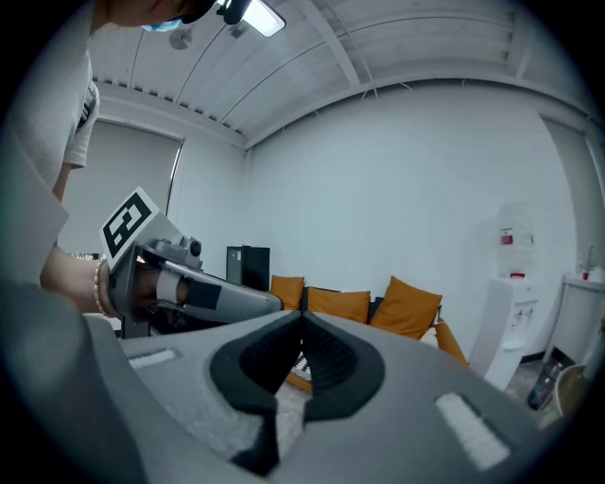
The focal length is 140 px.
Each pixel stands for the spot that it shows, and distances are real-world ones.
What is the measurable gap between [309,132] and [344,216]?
1.21 m

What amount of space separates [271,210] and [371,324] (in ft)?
5.33

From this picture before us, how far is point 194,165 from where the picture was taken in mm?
1529

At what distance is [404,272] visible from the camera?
960mm

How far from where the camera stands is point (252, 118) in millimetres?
1632

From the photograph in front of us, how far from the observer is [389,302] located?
88.0 cm

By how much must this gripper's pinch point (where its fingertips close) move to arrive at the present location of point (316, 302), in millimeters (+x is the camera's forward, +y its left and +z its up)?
(1038, -107, -461)

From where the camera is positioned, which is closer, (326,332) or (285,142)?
(326,332)

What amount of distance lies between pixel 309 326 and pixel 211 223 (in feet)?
7.04

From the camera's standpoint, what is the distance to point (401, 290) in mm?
871

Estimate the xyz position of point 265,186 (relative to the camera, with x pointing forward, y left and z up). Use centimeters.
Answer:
(189.1, 54.9, 76.5)

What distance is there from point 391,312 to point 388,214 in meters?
0.75

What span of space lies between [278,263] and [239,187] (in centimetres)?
142.3

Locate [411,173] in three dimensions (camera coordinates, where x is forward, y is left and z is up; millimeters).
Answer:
(943, -882, 557)

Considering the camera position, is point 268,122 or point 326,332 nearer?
point 326,332

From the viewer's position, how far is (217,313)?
0.271 ft

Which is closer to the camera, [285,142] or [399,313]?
[399,313]

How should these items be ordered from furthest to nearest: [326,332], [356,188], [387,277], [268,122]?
1. [268,122]
2. [356,188]
3. [387,277]
4. [326,332]

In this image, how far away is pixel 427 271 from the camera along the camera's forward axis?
85.8cm

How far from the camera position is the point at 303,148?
1.56 m

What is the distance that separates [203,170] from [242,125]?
929 millimetres

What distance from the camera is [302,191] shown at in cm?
154.1

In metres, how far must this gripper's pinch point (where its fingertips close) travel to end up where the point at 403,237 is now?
1.17

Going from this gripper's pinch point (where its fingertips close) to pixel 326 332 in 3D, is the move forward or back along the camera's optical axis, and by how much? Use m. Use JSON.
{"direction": "back", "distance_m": 0.028}

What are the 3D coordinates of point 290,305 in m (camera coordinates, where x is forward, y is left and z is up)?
(1.279, 0.129, -0.614)

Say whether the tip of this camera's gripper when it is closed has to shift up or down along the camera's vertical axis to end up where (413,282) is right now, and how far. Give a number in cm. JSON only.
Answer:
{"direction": "down", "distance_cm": 26.1}

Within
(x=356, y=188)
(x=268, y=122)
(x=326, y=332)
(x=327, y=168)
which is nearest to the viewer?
(x=326, y=332)
